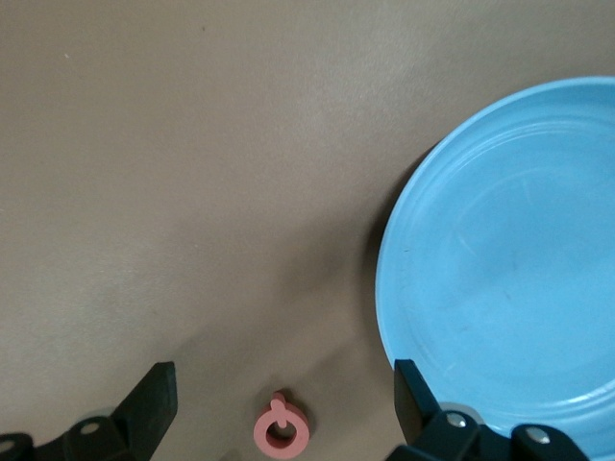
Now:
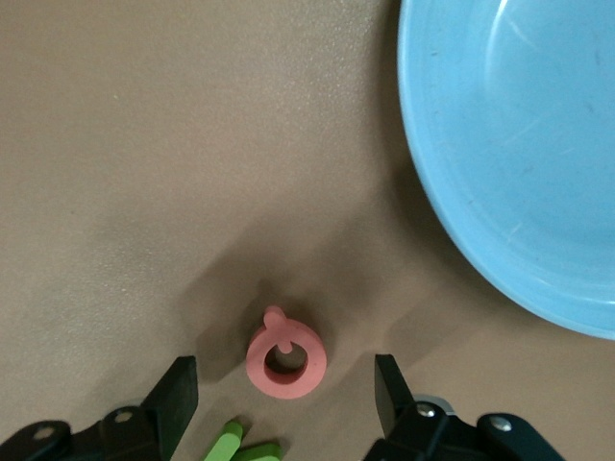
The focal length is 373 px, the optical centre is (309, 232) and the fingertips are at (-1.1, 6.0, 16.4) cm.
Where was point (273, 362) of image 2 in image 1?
[272, 430]
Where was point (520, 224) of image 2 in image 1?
[454, 364]
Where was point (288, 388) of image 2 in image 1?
[280, 451]
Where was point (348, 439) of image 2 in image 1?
out of view
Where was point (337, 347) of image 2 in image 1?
[318, 429]
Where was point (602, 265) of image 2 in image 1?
[509, 400]
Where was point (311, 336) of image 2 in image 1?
[301, 419]
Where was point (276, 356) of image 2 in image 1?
[275, 428]
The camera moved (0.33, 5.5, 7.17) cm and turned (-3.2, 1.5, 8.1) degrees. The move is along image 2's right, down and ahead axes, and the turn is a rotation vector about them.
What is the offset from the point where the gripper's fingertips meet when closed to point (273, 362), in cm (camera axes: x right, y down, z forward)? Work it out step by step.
Same point in image 1: (272, 430)
Lens distortion: too large to triangulate
Depth by eye ≈ 15.9 cm
Right of the camera = (x - centre x) * depth / focal length = (273 - 309) * 15.9 / 373 = -1.5 cm
Down from the camera = (y - centre y) * depth / focal length = (362 - 232) * 15.9 / 373 = 5.5 cm
Offset = (right, down, depth) - fingertips = (-1.5, 5.5, 15.9) - (-1.1, 6.0, 16.4) = (-0.4, -0.5, -0.5) cm
Between the fingers? yes
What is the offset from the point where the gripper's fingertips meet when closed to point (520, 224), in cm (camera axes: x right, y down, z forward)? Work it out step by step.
Same point in image 1: (454, 364)
Lens distortion: small
Without the rotation = (454, 364) rotated by (3.2, -1.5, -8.1) degrees = (456, 320)
Parallax in y = 320 - 224 = 96 px
Pixels from centre = 320 - 232 = 88 px
Depth = (focal length * move down - pixels from centre * move ahead) / parallax = (373 * 5.5 - 88 * 7.17) / 96 = (2051.5 - 630.96) / 96 = 1420.54 / 96 = 14.8 cm
Right of the camera = (x - centre x) * depth / focal length = (520 - 309) * 14.8 / 373 = 8.4 cm
Down from the camera = (y - centre y) * depth / focal length = (224 - 232) * 14.8 / 373 = -0.3 cm
Offset = (right, down, depth) - fingertips = (8.4, -0.3, 14.8) - (-1.1, 6.0, 16.4) = (9.5, -6.3, -1.6) cm
Between the fingers? no
